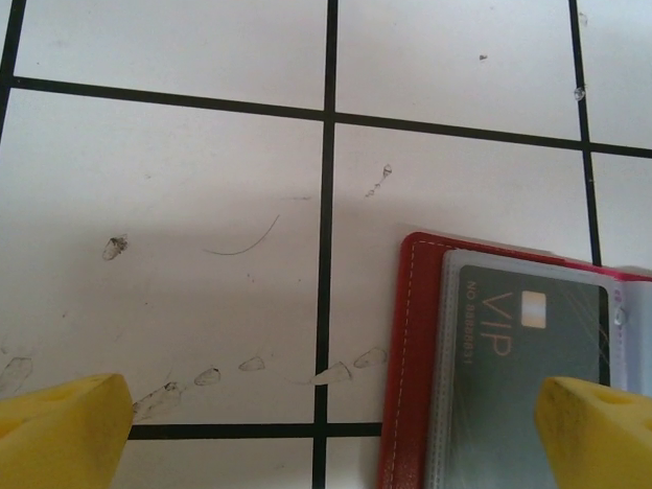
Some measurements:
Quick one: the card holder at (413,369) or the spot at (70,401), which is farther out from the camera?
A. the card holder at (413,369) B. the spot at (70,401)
A. the card holder at (413,369)
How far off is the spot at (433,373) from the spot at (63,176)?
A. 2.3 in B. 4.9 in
B. 4.9 in
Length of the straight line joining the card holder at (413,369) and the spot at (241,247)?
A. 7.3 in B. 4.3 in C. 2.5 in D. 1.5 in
C. 2.5 in
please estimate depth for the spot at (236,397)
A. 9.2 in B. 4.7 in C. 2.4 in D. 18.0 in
B. 4.7 in
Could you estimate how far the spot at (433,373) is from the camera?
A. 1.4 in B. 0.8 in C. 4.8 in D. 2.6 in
C. 4.8 in
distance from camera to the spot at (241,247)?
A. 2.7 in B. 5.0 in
B. 5.0 in
